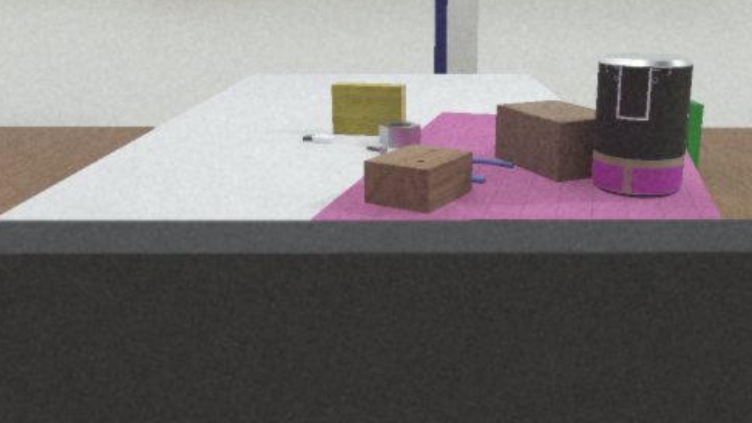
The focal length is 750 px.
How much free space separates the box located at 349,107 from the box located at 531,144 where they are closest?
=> 14cm.
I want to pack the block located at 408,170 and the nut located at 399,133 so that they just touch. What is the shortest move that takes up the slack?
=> 14cm.
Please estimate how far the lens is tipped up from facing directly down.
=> 73°.
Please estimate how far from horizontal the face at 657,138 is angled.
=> 90°.
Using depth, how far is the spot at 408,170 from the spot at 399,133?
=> 23cm.
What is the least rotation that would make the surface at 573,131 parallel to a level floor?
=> 90°.
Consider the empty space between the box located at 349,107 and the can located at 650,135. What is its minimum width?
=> 26cm.
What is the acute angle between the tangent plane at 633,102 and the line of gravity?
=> 0°.
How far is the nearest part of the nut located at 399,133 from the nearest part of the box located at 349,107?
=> 2cm.
